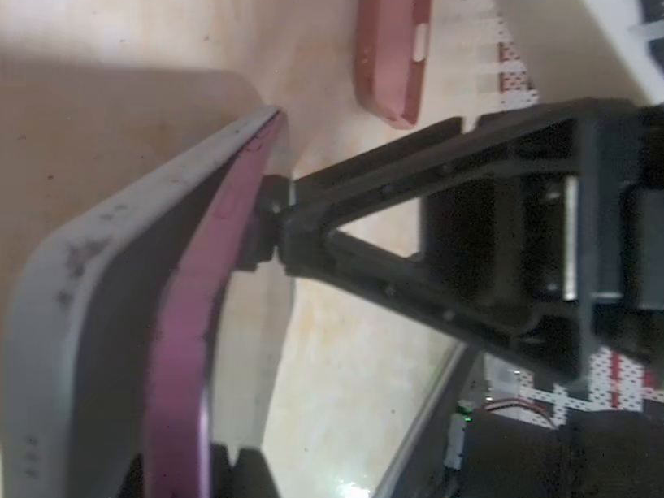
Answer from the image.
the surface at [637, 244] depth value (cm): 15
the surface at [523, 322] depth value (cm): 16
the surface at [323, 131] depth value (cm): 25
